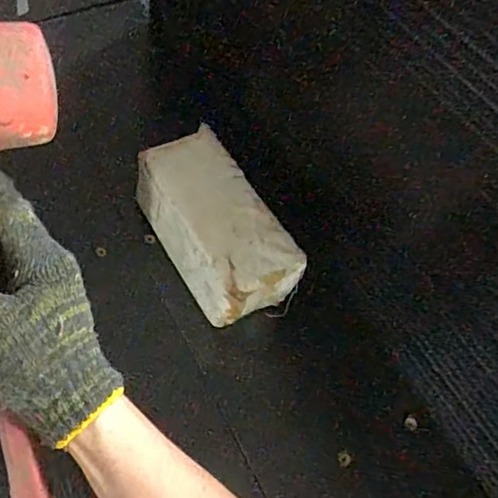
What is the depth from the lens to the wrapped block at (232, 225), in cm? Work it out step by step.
Edges: (166, 143), (269, 307)
True size across the view ≈ 22.2 cm
Size in pixels = √((269 − 166)² + (307 − 143)²) = 194 px
Focal length ≈ 550 px
Distance from the camera = focal length × true size ÷ size in pixels = 550 × 22.2 ÷ 194 = 62.9 cm
